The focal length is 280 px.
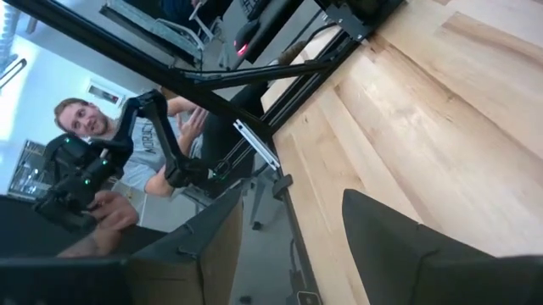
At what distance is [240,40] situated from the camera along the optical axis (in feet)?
3.159

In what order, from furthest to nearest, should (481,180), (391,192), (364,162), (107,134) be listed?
1. (107,134)
2. (364,162)
3. (391,192)
4. (481,180)

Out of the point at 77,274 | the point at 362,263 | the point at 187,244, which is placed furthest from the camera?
the point at 362,263

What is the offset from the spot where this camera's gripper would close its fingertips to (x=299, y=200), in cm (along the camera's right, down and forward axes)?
(5.1, 7.5, 45.0)

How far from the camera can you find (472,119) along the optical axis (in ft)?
1.187

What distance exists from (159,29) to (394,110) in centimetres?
470.7

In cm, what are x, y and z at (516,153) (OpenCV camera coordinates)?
(28.3, -0.1, 31.1)

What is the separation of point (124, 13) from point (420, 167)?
5062mm

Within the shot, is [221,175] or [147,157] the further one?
[147,157]

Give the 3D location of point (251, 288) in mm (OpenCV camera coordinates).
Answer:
(-112, 868, 1771)

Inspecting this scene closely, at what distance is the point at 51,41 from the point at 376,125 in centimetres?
555.7

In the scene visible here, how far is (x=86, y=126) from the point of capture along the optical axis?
1316 millimetres

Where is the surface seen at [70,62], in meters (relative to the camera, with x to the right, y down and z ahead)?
(-3.263, -1.525, 4.478)

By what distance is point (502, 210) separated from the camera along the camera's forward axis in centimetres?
30.1

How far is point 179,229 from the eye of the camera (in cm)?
7.0

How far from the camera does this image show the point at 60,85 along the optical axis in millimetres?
4384

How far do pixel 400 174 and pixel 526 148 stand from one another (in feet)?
0.477

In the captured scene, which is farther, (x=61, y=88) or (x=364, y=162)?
(x=61, y=88)

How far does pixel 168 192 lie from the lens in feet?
4.299

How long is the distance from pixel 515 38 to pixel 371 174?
26.0cm

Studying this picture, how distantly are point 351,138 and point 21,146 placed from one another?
5.439 m

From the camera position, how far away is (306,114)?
64.8cm

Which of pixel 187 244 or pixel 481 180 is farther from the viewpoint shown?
pixel 481 180

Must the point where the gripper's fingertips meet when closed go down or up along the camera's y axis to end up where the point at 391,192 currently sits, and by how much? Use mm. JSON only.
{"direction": "down", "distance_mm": 39}

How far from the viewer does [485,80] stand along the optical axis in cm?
36.7

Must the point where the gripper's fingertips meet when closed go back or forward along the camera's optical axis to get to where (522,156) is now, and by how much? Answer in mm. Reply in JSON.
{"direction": "forward", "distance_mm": 197}

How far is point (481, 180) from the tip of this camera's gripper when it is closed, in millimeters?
328
